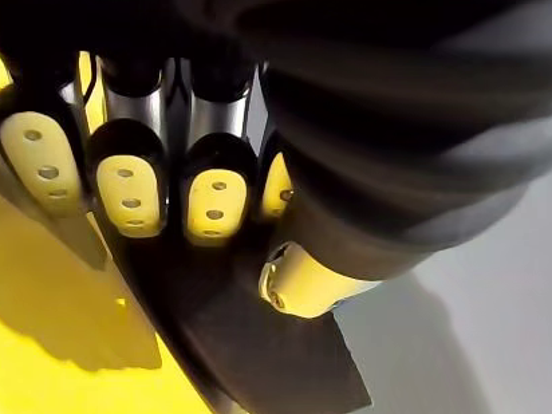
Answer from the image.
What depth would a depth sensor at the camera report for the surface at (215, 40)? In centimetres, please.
7.0 centimeters
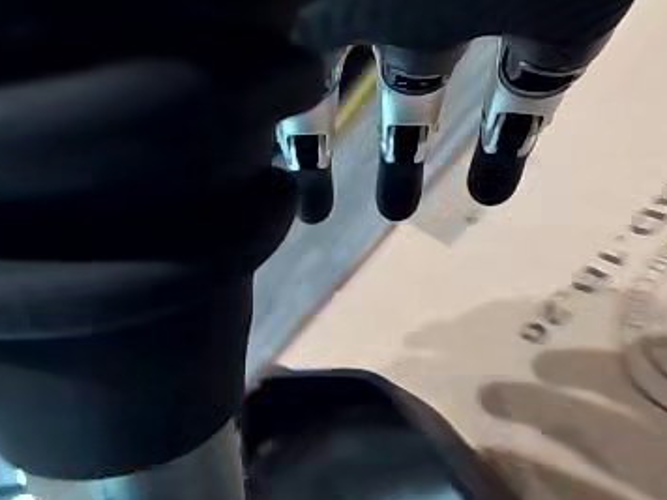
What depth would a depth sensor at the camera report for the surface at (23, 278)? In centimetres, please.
5.1 centimeters
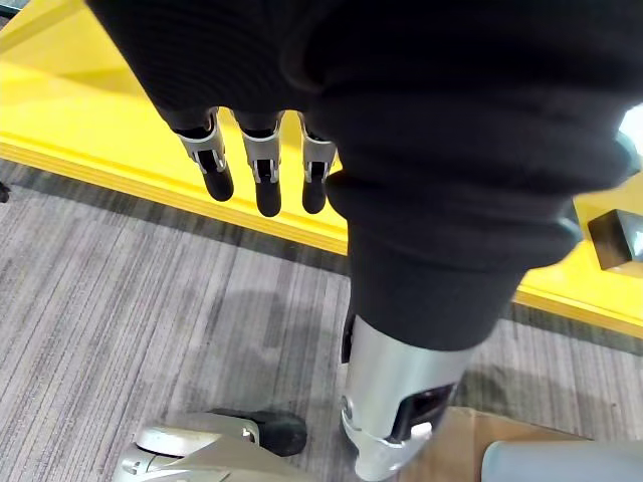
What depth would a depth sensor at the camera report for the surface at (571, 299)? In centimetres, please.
50.9 centimeters
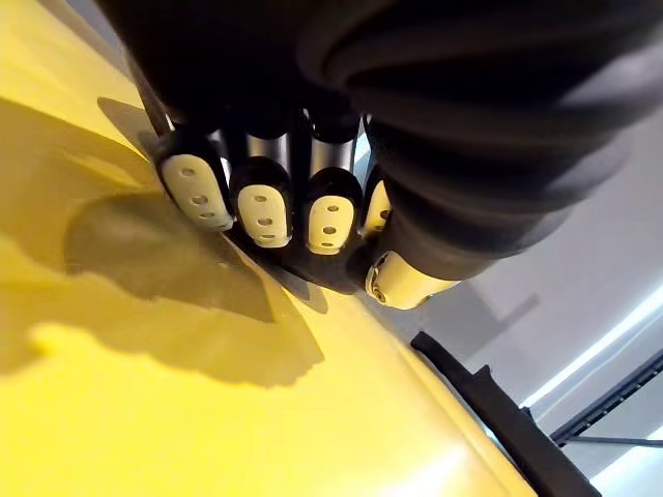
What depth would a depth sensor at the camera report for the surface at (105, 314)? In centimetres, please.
6.1 centimeters
